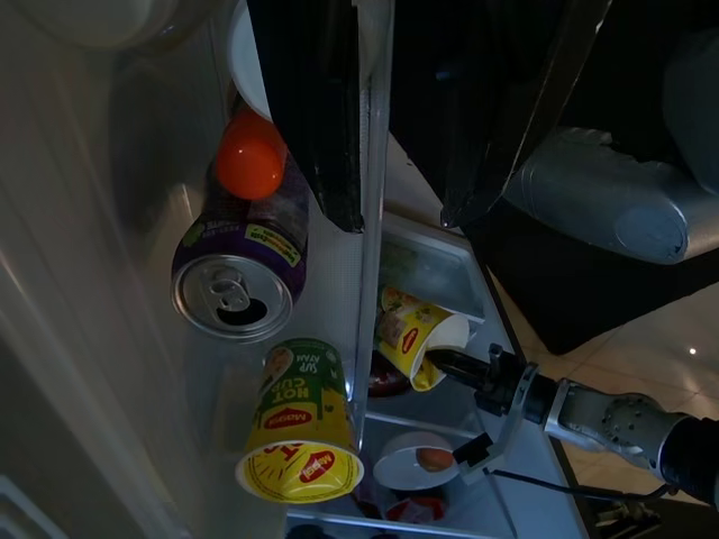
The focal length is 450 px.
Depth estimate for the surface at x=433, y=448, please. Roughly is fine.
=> 75 centimeters
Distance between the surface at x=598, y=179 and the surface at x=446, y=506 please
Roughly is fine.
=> 68 centimeters
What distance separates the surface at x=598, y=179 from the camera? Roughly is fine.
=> 37 centimeters
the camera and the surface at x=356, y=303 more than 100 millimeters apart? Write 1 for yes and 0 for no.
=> 1
